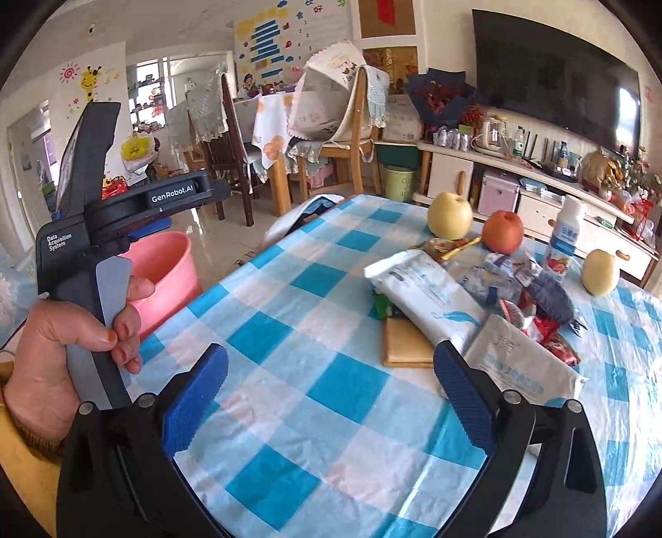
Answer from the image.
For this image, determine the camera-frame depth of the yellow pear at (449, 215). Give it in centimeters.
The camera is 36.4 cm from the yellow pear at (449, 215).
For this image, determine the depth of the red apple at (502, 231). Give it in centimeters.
The camera is 33.5 cm from the red apple at (502, 231).
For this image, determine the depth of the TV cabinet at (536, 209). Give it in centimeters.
The camera is 102.3 cm from the TV cabinet at (536, 209).
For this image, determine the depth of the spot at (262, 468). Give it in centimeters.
The camera is 14.8 cm from the spot at (262, 468).
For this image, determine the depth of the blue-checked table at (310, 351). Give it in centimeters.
The camera is 24.1 cm from the blue-checked table at (310, 351).
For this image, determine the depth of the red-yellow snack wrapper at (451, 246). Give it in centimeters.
The camera is 30.3 cm from the red-yellow snack wrapper at (451, 246).
